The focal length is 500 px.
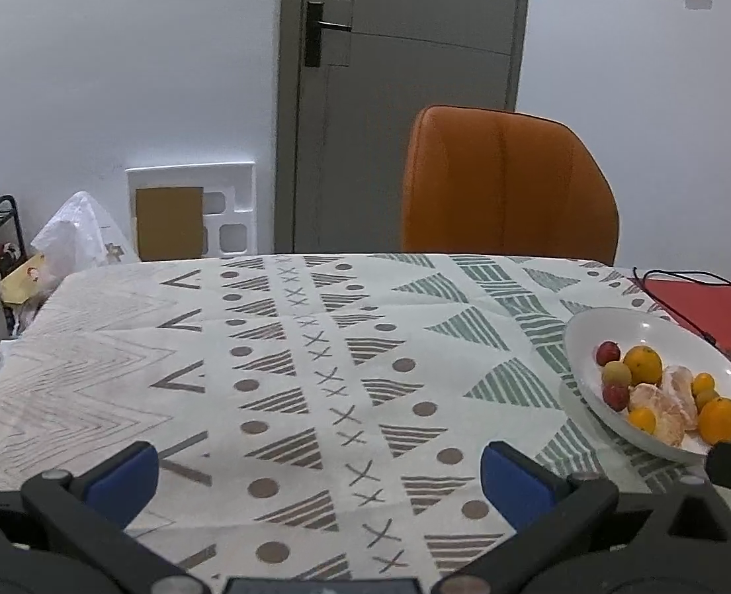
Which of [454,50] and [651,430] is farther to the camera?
[454,50]

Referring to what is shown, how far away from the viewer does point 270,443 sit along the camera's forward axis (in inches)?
11.79

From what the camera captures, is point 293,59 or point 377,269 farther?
point 293,59

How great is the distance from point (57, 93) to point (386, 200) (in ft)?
4.090

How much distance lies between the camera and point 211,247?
66.86 inches

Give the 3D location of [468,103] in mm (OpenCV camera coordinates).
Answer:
(384, -708, 1686)

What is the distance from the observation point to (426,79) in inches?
63.65

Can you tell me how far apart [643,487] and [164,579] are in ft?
1.131

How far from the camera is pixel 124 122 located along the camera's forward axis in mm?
1452

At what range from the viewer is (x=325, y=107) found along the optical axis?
1.595 metres

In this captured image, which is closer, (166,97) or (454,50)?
(166,97)

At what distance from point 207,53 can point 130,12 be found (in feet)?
1.014

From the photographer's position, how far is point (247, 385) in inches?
13.74

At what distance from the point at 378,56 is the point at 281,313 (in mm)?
1384

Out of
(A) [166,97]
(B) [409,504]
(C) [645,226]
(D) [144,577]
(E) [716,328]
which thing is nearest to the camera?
(D) [144,577]

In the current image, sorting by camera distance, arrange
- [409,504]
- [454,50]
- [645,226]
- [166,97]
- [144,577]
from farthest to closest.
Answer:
[454,50]
[166,97]
[645,226]
[409,504]
[144,577]

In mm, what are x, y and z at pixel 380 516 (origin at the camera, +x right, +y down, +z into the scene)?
(10, 127, 267)

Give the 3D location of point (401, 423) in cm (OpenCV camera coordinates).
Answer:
(2.6, 8.8, 33.8)

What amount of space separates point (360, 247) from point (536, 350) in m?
1.453

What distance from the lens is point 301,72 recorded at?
1.520m

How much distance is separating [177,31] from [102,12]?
27.6 cm

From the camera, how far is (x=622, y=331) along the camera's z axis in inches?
17.19

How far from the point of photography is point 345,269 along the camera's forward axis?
53.8cm
